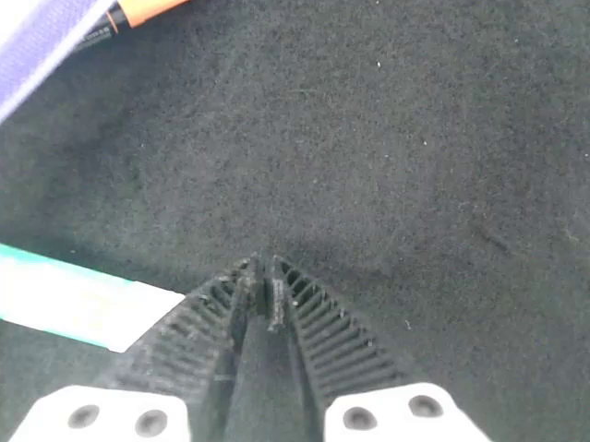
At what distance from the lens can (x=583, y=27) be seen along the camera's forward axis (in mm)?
159

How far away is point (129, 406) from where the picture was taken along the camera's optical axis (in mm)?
75

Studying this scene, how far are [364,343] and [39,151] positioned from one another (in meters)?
0.119

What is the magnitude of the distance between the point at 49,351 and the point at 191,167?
0.075m

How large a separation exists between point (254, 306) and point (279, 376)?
0.110 ft

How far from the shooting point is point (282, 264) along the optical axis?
0.420 ft

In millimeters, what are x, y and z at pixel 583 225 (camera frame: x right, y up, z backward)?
(106, -2, -156)

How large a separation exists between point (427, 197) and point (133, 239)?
0.336 ft

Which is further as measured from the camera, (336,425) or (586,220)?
(586,220)

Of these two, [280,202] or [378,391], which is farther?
[280,202]

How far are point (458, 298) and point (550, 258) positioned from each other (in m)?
0.038

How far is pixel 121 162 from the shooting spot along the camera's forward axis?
139 mm

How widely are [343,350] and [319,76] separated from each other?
9.6 centimetres

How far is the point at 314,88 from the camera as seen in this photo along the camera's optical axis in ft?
0.482

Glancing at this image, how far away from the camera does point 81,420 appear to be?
7.4 centimetres

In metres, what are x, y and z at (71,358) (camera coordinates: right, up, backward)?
(-0.072, -0.045, -0.136)

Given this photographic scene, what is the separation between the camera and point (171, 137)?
0.463 feet

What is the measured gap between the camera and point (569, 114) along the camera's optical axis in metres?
0.157

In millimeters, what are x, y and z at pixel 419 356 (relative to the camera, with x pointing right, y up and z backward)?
(43, -47, -147)

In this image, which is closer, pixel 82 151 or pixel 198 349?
pixel 198 349

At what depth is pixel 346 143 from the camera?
0.147m
